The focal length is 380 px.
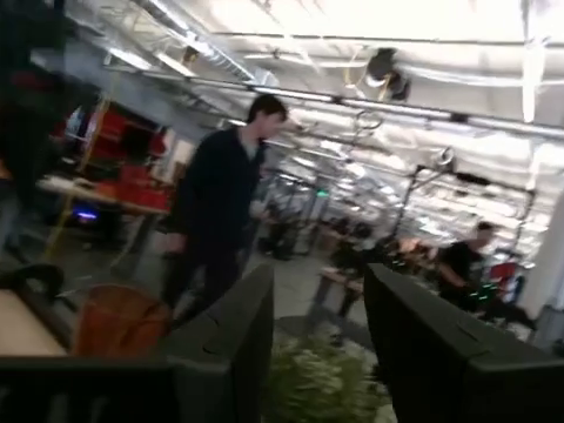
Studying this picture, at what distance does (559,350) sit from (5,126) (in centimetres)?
275.6

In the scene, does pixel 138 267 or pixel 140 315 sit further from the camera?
pixel 138 267

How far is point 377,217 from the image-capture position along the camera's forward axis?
471.1 cm

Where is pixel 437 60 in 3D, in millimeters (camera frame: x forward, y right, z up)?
(3417, 1407, 1364)

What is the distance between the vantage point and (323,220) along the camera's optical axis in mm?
4813

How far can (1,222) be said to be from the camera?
2.616m

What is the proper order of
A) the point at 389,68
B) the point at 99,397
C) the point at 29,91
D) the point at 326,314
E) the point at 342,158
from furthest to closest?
the point at 342,158
the point at 389,68
the point at 326,314
the point at 29,91
the point at 99,397

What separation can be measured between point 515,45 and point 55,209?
398.8cm

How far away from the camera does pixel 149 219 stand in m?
3.445

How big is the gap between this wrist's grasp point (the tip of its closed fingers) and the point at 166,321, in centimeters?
34.0

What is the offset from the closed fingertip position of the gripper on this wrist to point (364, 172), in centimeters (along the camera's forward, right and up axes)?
(465.3, 102.7, 51.2)

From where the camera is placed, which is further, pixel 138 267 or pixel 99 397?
pixel 138 267

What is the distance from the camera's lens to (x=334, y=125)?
15.857 feet

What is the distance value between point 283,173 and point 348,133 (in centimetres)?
96.2

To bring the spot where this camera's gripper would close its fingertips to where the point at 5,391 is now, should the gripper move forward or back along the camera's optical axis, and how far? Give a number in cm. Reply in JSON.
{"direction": "back", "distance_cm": 7.4}

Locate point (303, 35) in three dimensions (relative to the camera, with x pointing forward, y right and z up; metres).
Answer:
(3.748, 0.215, 1.737)

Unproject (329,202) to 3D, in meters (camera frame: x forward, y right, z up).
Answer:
(4.820, 0.603, 0.111)

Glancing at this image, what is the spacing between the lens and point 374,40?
3.441 meters

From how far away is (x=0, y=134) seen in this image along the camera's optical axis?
272mm

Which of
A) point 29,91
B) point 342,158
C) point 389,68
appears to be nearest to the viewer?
point 29,91

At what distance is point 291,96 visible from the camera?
466.2 centimetres

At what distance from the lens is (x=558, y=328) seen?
226.1 cm

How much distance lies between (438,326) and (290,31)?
411.5cm

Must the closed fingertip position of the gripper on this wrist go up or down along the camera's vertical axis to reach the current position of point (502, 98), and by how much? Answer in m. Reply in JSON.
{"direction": "up", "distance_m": 1.097}

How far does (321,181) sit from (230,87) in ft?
5.413

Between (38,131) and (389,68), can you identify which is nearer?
(38,131)

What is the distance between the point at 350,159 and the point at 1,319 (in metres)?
4.508
